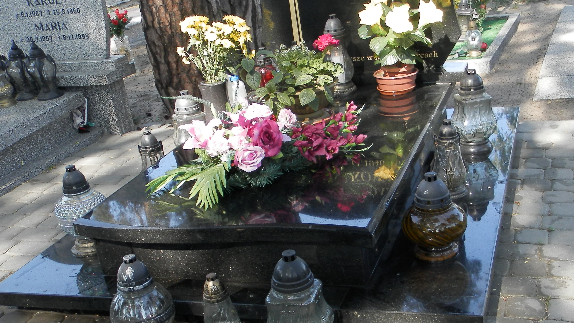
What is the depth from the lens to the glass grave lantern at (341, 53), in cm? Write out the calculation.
Edges: (331, 14), (347, 101)
Actual size across the view ≈ 43.4 cm
Size in the image = √((347 - 331)² + (101 - 14)²) = 88 px
Focal length ≈ 680 px
Depth = focal length × actual size / size in the image = 680 × 43.4 / 88 = 335.4 cm
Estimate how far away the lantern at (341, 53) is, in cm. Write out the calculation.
Edges: (331, 14), (347, 102)
Actual size across the view ≈ 43.8 cm
Size in the image = √((347 - 331)² + (102 - 14)²) = 89 px
Depth = focal length × actual size / size in the image = 680 × 43.8 / 89 = 334.7 cm
